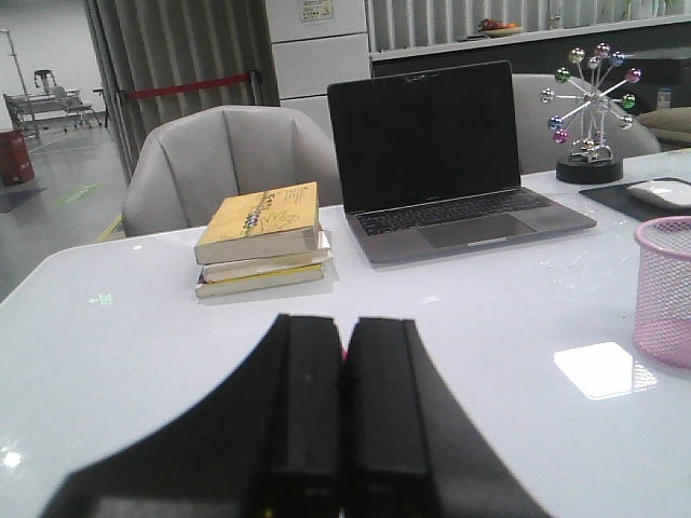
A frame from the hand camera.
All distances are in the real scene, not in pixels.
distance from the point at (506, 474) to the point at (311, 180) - 109.1 cm
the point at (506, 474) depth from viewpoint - 7.3 cm
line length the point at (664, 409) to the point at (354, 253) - 41.4 cm
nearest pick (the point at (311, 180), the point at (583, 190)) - The point at (583, 190)
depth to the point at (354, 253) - 71.6 cm
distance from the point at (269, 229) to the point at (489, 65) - 46.2 cm
